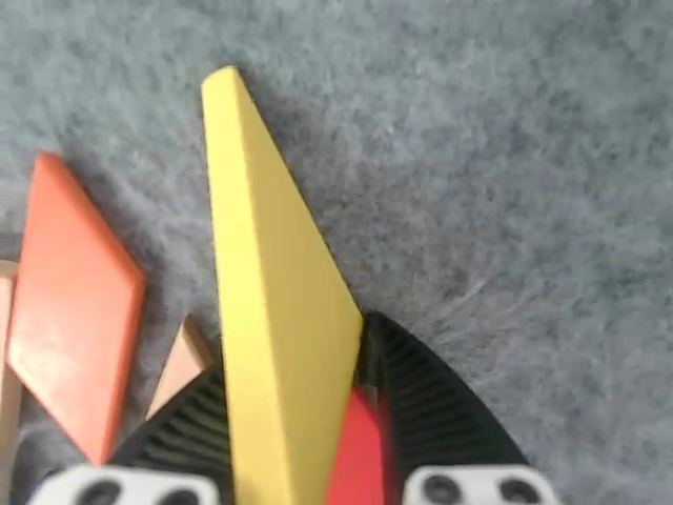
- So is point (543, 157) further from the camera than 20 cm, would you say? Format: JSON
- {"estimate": false}
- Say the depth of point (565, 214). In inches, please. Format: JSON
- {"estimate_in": 4.7}
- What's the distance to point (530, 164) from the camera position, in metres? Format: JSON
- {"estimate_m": 0.116}
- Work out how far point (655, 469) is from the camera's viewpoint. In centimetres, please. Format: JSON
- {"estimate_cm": 13.6}
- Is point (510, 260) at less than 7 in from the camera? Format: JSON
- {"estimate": true}
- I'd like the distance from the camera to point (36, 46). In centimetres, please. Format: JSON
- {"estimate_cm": 10.6}
